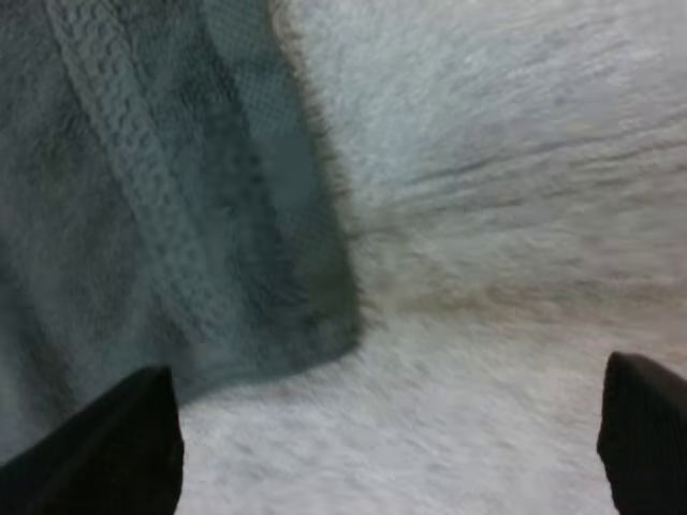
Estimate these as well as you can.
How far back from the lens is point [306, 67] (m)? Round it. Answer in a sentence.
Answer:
The z-distance from the camera to point [306, 67] is 0.17 metres.
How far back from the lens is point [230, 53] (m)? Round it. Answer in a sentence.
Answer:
The z-distance from the camera to point [230, 53] is 0.17 metres.
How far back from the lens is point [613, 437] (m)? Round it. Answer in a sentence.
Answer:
The z-distance from the camera to point [613, 437] is 0.10 metres.
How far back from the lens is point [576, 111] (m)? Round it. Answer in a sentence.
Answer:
The z-distance from the camera to point [576, 111] is 0.14 metres.
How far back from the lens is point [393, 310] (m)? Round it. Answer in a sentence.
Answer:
The z-distance from the camera to point [393, 310] is 0.17 metres.
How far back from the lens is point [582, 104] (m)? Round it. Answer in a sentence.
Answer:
The z-distance from the camera to point [582, 104] is 0.14 metres.
